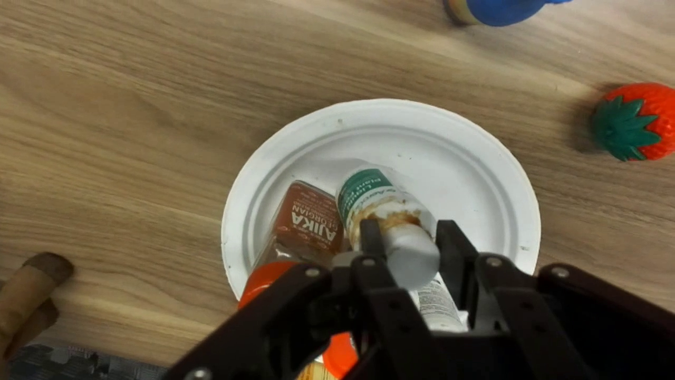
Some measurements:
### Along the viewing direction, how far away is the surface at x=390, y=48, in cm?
22.9 centimetres

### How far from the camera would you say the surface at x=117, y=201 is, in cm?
28.1 centimetres

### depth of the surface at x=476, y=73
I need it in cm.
23.3 centimetres

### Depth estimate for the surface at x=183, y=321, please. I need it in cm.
32.9 centimetres

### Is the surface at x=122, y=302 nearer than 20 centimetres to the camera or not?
no

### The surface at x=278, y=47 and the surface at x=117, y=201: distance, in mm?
163 millimetres

